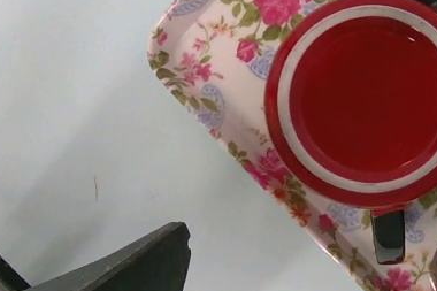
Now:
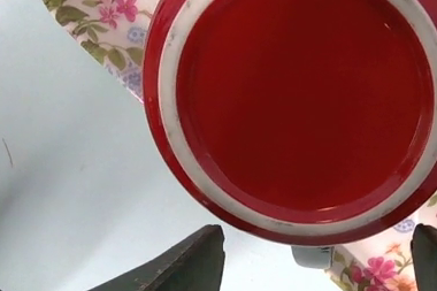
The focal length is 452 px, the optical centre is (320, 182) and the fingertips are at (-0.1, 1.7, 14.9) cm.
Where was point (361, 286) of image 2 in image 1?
out of view
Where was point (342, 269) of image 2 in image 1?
[364, 275]
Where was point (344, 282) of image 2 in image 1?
[367, 285]
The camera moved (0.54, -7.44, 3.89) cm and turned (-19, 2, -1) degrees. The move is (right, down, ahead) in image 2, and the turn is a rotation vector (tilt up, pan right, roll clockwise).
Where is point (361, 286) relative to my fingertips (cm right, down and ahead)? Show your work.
Match in image 1: out of view, so can't triangulate
Depth ≈ 22.0 cm
Right of the camera = (x - centre x) × depth / focal length = (361 - 320) × 22.0 / 452 = 2.0 cm
Down from the camera = (y - centre y) × depth / focal length = (286 - 182) × 22.0 / 452 = 5.1 cm
From the fingertips = (right, down, depth) - fingertips = (2.0, 5.1, 22.0) - (-0.1, 1.7, 14.9) = (2.1, 3.4, 7.1) cm
Between the fingers? no
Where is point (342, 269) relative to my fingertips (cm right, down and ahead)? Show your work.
Match in image 1: (364, 275)
Lens distortion: small
With the camera's turn undone = (364, 275) rotated by (19, -2, 1) degrees = (347, 124)
Parallax in y = 124 - 269 = -145 px
Pixels from centre = 124 - 182 = -58 px
Depth = (focal length × move down - pixels from centre × move ahead) / parallax = (452 × (-7.44) - (-58) × 3.89) / (-145) = (-3362.88 - (-225.62)) / (-145) = -3137.26 / (-145) = 21.6 cm
Right of the camera = (x - centre x) × depth / focal length = (342 - 320) × 21.6 / 452 = 1.1 cm
Down from the camera = (y - centre y) × depth / focal length = (269 - 182) × 21.6 / 452 = 4.2 cm
From the fingertips = (right, down, depth) - fingertips = (1.1, 4.2, 21.6) - (-0.1, 1.7, 14.9) = (1.2, 2.5, 6.7) cm
Between the fingers? no
